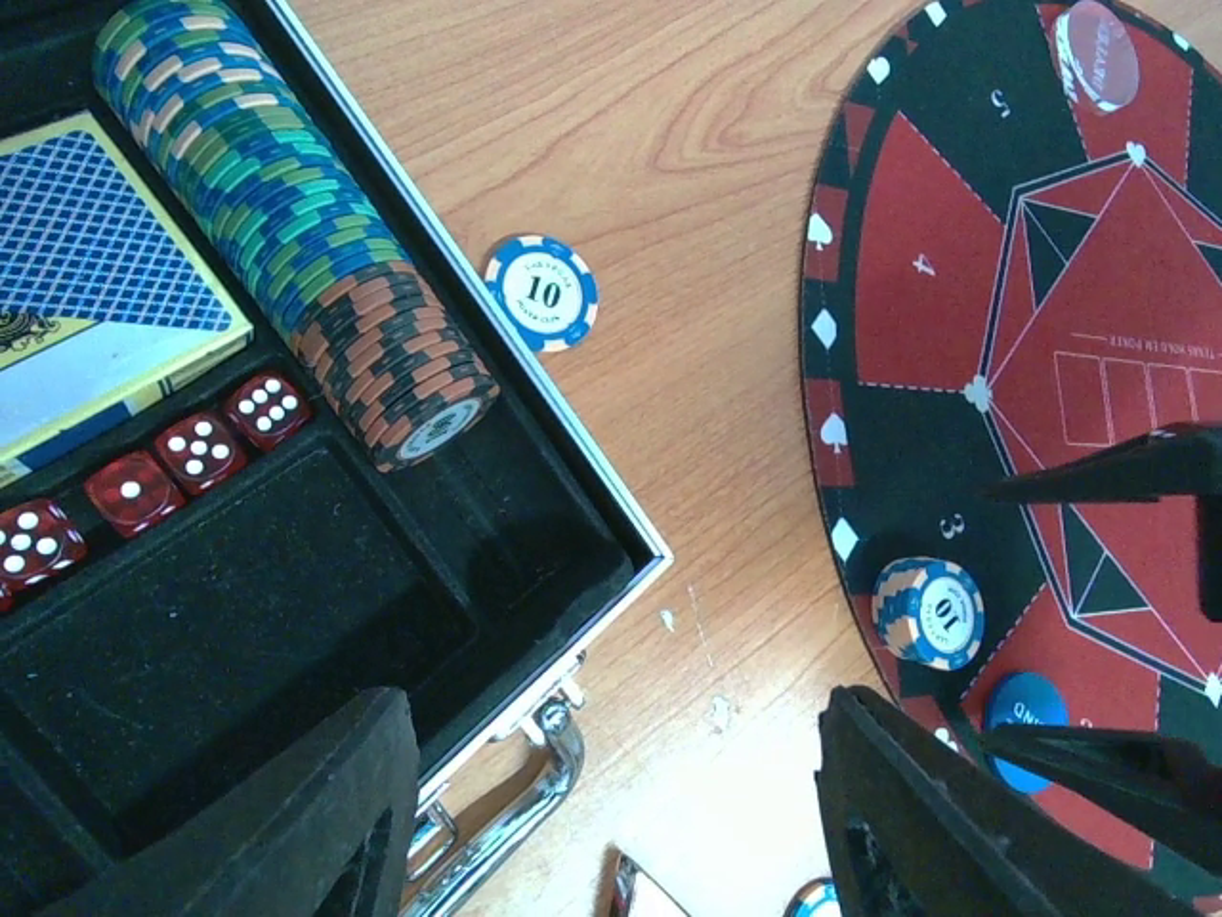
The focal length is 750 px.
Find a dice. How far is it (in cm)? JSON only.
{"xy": [134, 495], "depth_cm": 17.7}
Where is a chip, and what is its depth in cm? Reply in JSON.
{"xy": [541, 281], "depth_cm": 25.0}
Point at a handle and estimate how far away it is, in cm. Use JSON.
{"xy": [461, 868], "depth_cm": 20.8}
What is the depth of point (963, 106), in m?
0.355
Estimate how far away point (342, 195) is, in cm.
18.6
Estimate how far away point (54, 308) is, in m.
0.169
